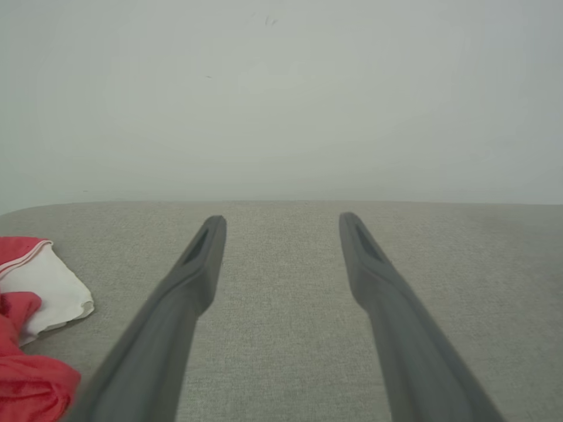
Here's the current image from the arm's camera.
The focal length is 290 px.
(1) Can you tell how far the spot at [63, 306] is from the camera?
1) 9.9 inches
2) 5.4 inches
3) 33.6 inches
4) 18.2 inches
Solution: 1) 9.9 inches
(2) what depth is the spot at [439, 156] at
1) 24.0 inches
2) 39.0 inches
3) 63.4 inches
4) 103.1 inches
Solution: 1) 24.0 inches
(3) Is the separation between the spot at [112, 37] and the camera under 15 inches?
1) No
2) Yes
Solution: 1) No
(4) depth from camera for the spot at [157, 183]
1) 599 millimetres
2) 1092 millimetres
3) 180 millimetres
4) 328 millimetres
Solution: 1) 599 millimetres
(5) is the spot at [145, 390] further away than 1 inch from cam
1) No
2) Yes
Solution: 2) Yes
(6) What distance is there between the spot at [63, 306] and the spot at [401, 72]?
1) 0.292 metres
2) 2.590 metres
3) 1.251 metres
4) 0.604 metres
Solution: 4) 0.604 metres
